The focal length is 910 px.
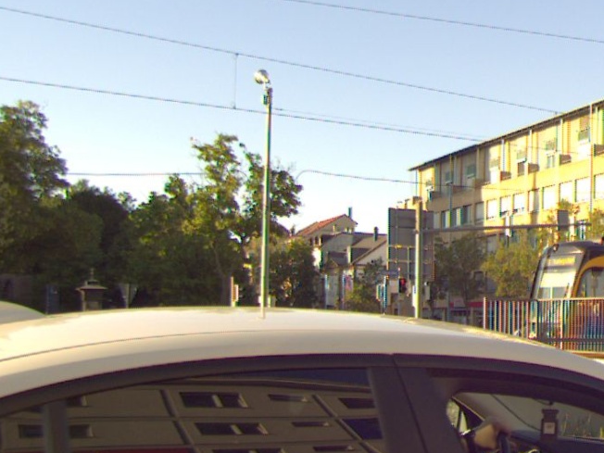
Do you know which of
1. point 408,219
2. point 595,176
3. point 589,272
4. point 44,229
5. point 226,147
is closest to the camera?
point 589,272

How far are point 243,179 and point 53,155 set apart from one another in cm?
1220

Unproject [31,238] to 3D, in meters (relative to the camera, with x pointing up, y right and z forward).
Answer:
(-0.94, -16.46, 63.38)

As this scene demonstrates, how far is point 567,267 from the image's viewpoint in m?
22.2

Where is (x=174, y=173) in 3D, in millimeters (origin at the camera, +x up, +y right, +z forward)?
(2854, -7072, 57230)

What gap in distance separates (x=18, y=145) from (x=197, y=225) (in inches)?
703

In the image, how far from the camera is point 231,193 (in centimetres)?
5618

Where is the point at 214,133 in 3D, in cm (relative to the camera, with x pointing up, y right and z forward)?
(515, -478, 5709)

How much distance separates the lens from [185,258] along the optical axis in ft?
211

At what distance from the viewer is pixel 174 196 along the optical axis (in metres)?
65.3

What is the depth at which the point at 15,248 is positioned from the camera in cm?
6500

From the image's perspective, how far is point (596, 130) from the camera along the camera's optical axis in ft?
247

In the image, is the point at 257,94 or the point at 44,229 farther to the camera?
the point at 44,229

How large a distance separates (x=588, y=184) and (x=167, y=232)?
35.6 meters

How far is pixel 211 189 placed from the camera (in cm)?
5877

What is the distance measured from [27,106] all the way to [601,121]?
143ft

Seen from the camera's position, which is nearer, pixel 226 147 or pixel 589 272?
pixel 589 272

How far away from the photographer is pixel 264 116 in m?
42.9

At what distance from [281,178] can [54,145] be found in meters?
15.4

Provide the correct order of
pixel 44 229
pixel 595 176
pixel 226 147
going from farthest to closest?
1. pixel 595 176
2. pixel 44 229
3. pixel 226 147

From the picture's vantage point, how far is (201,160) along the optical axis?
2226 inches

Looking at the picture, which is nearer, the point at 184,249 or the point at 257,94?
the point at 257,94

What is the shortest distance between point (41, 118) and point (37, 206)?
6.56 m
